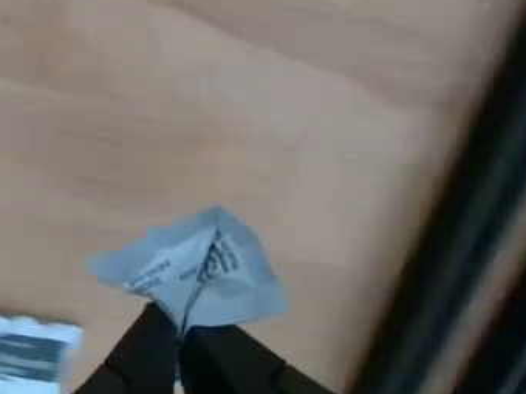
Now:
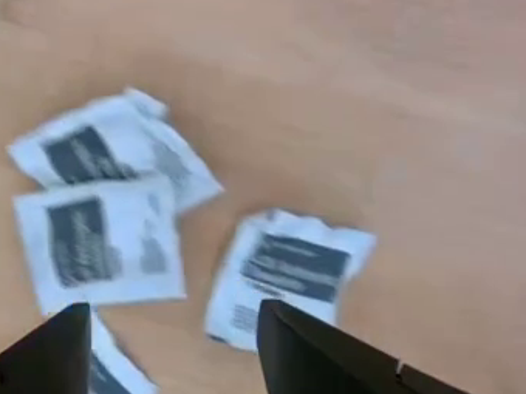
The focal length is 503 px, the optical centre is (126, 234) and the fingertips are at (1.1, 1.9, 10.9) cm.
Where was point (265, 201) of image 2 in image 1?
out of view
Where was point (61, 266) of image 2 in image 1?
out of view
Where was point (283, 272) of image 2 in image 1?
[6, 362]
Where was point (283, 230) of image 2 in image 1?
[1, 330]
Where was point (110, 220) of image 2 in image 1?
out of view
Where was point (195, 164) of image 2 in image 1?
out of view
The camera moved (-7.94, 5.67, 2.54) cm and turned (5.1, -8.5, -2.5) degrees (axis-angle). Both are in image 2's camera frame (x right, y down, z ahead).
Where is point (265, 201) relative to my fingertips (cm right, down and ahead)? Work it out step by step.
In image 1: out of view, so can't triangulate
Depth by eye ≈ 17.9 cm
Right of the camera = (x - centre x) * depth / focal length = (265 - 126) * 17.9 / 503 = 4.9 cm
Down from the camera = (y - centre y) * depth / focal length = (201 - 234) * 17.9 / 503 = -1.2 cm
From the fingertips = (right, down, depth) - fingertips = (4.9, -1.2, 17.9) - (1.1, 1.9, 10.9) = (3.8, -3.1, 7.0) cm
Would the fingertips close on that exact spot? no
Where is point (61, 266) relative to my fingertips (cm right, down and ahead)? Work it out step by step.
In image 1: out of view, so can't triangulate
Depth by eye ≈ 18.7 cm
Right of the camera = (x - centre x) * depth / focal length = (61 - 126) * 18.7 / 503 = -2.4 cm
Down from the camera = (y - centre y) * depth / focal length = (266 - 234) * 18.7 / 503 = 1.2 cm
From the fingertips = (right, down, depth) - fingertips = (-2.4, 1.2, 18.7) - (1.1, 1.9, 10.9) = (-3.5, -0.7, 7.8) cm
Would the fingertips close on that exact spot? no
